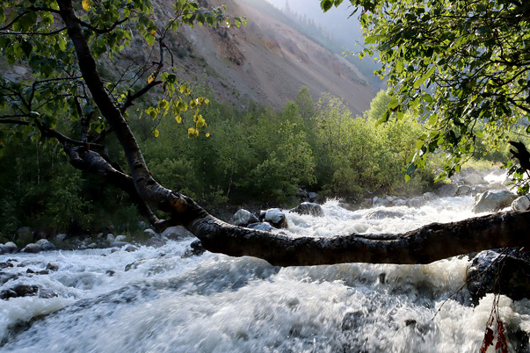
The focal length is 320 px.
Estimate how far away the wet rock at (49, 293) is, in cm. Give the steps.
Edge pixels: (37, 292), (58, 295)
Actual size ~ 37.4 cm
Size in pixels = sqrt((58 - 37)**2 + (295 - 292)**2) = 21 px
Depth = focal length * actual size / size in pixels = 320 * 37.4 / 21 = 569.9 cm
